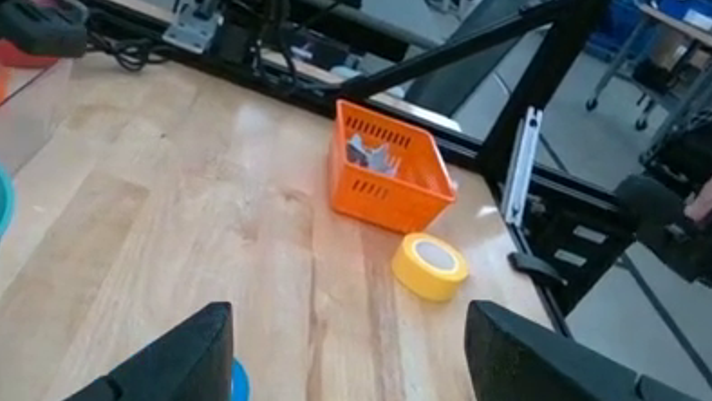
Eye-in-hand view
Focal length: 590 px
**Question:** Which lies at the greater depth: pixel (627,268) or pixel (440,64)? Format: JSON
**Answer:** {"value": "pixel (627,268)"}

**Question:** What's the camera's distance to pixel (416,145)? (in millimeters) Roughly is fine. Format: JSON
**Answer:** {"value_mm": 645}

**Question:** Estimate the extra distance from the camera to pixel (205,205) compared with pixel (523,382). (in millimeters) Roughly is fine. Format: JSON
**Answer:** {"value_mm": 378}

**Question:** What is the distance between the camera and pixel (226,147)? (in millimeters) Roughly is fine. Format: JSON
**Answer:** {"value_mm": 557}

